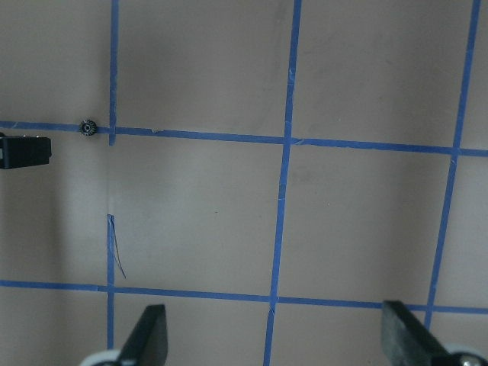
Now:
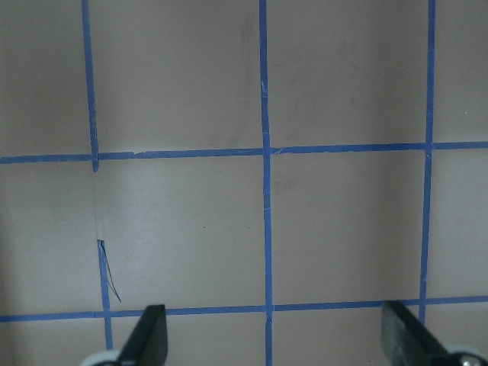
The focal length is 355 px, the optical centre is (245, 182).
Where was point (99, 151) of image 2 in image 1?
[117, 125]
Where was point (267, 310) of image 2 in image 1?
[271, 301]
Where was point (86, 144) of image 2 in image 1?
[105, 117]
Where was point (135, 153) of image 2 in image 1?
[153, 131]
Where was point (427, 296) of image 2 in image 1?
[435, 304]
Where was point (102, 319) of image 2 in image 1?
[105, 293]
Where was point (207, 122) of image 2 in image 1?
[229, 105]
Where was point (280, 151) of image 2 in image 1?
[301, 142]
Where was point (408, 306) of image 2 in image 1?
[413, 311]
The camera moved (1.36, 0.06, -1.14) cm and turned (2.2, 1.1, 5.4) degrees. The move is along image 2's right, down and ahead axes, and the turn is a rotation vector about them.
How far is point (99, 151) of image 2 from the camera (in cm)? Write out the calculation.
Same point in image 1: (117, 125)
Lens distortion: small
With the camera's turn undone = (117, 125) rotated by (-2.2, -1.1, -5.4) degrees = (106, 151)
Disparity in x = 106 - 99 = 7 px, too small to triangulate
Estimated depth: about 51.0 cm
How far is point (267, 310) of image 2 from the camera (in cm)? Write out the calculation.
Same point in image 1: (271, 301)
Lens distortion: small
With the camera's turn undone = (271, 301) rotated by (-2.2, -1.1, -5.4) degrees = (276, 313)
Disparity in x = 276 - 267 = 9 px, too small to triangulate
Estimated depth: about 54.7 cm
